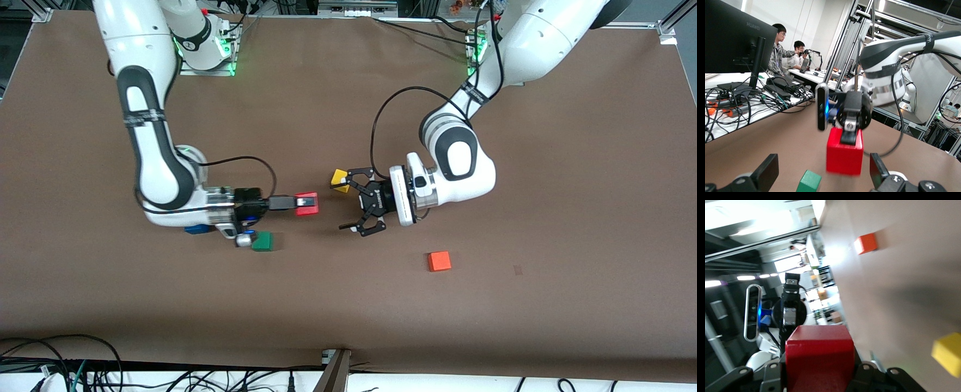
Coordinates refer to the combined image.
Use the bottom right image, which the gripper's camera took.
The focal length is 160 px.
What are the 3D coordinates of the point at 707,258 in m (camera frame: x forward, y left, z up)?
(1.177, 0.970, 0.295)

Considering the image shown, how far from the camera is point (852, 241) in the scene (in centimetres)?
67.7

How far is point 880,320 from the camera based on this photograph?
2.137 ft

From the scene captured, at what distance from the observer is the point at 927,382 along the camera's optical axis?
1.460ft

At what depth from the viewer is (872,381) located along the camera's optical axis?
101 millimetres

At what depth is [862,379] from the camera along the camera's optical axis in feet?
0.33

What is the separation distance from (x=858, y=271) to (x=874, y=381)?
64.3 centimetres

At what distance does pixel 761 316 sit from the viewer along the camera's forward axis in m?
0.36

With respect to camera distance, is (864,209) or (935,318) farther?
(864,209)

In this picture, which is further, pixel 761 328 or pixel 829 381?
pixel 761 328

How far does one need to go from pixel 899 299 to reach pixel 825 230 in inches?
33.43

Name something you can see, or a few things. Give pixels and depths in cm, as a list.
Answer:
- red block (819,354): 11.5 cm

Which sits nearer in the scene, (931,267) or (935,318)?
(931,267)

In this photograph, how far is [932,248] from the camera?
0.939 ft

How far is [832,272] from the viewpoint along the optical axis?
4.407 ft

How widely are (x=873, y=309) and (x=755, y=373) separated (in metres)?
0.61

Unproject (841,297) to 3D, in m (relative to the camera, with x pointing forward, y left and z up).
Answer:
(1.304, -0.060, -0.006)

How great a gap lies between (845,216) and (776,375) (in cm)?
69.1
